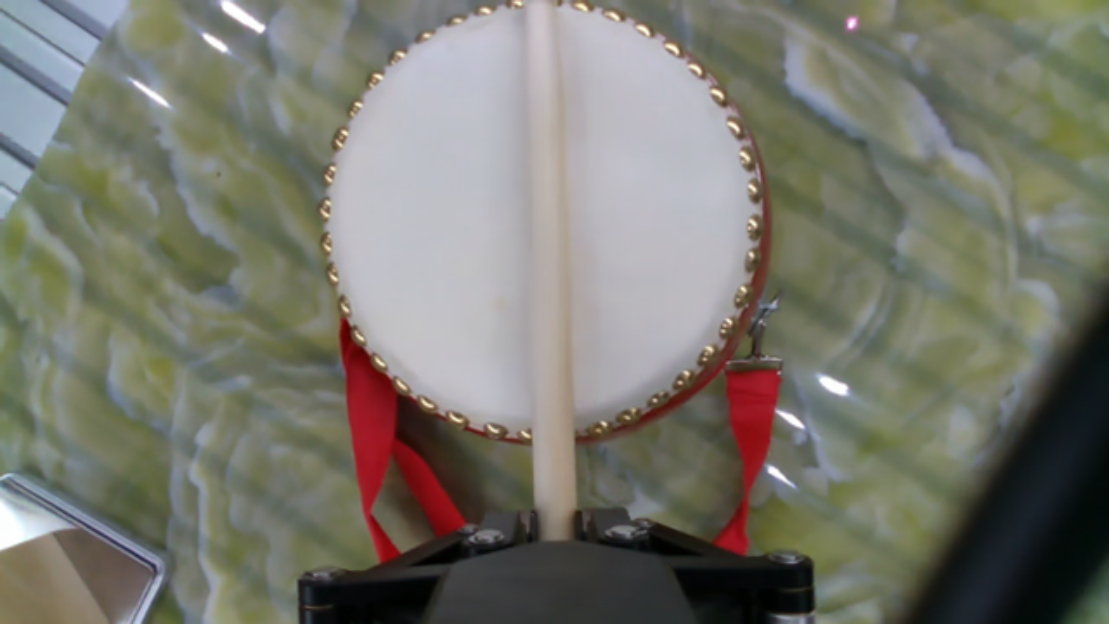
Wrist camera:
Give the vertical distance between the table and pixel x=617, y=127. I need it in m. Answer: About 0.110 m
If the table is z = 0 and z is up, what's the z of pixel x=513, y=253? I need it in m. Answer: About 0.112 m
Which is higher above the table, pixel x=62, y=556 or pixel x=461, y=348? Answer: Pixel x=461, y=348
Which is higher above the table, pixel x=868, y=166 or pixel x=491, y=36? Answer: Pixel x=491, y=36
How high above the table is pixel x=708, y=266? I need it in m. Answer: About 0.108 m
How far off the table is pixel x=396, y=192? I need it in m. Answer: About 0.109 m
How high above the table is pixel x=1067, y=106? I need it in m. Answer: About 0.000 m
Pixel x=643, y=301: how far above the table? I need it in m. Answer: About 0.109 m
